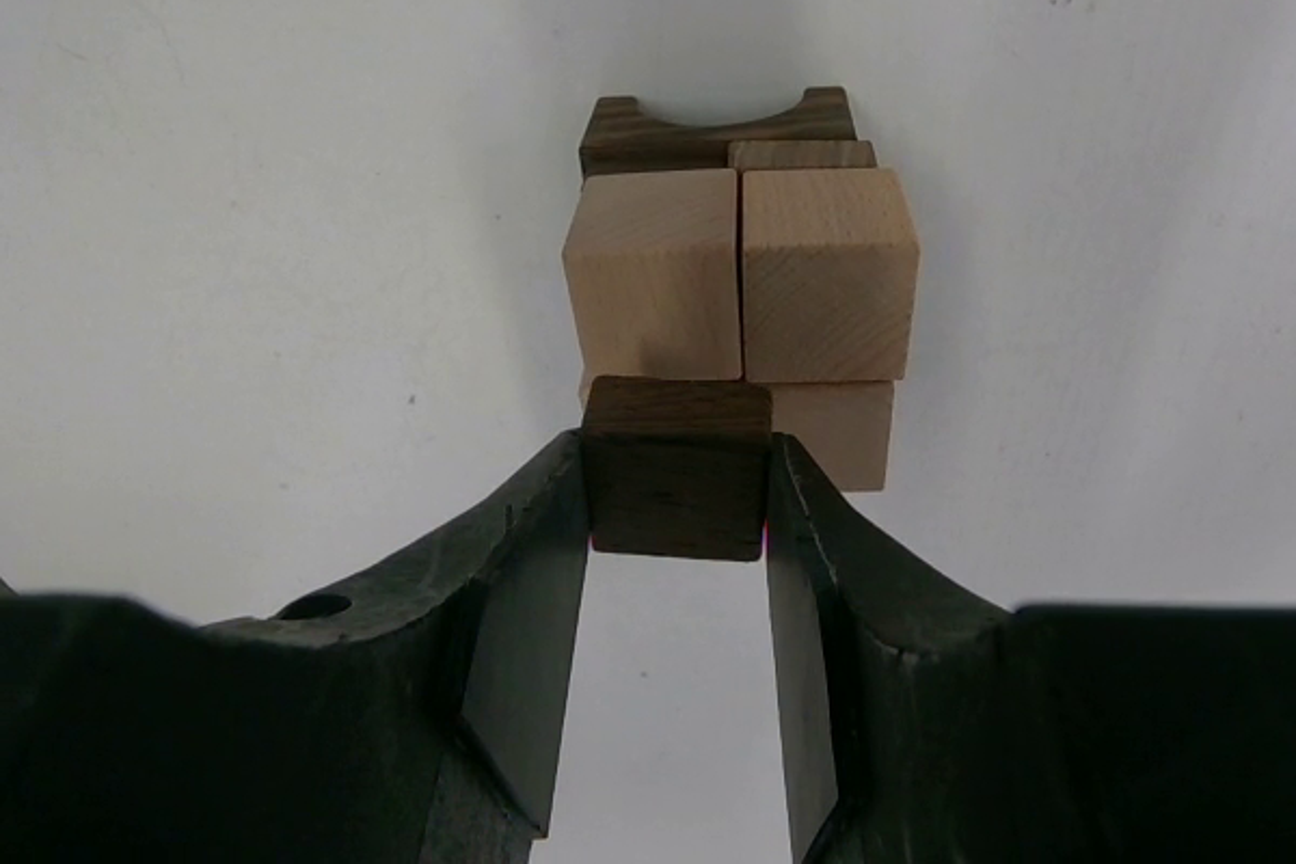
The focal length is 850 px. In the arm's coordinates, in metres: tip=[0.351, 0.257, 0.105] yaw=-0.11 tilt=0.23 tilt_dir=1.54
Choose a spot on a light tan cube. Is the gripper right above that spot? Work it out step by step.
Light tan cube: pixel (651, 260)
Where the gripper would land: (677, 446)
Gap right in the image ≈ -0.005 m
Gap up in the image ≈ 0.028 m
Image right, in the arm's axes = (cos(yaw), sin(yaw)) = (cos(-0.11), sin(-0.11)) = (0.994, -0.110)
Image up, in the arm's axes = (-sin(yaw), cos(yaw)) = (0.110, 0.994)
Move = gap right · image right + gap up · image up = -0.005 · (0.994, -0.110) + 0.028 · (0.110, 0.994) = (-0.002, 0.028) m
Target = tip + move = (0.351, 0.257) + (-0.002, 0.028) = (0.349, 0.285) m
Length of the move = √((-0.002)² + 0.028²) = 0.028 m
Lined up (within 0.02 m)? 0.028 ≥ 0.02, so no
